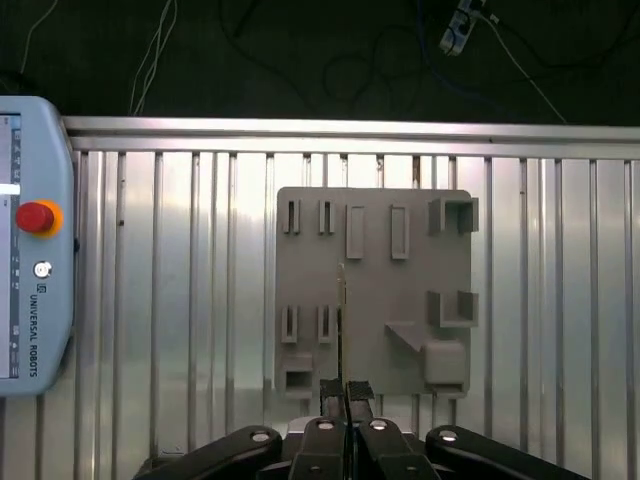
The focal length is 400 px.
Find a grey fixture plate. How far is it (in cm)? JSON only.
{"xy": [400, 290], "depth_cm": 41.9}
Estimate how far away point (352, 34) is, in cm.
127.4
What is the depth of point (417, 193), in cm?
42.3
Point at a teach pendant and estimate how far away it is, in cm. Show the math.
Position in the image: (35, 251)
Endpoints: (37, 97), (37, 393)
Apparent size = 393 − 97 = 296 px
Real size ≈ 29.2 cm
Depth = focal length × real size / apparent size = 400 × 29.2 / 296 = 39.5 cm
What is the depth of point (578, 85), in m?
1.301
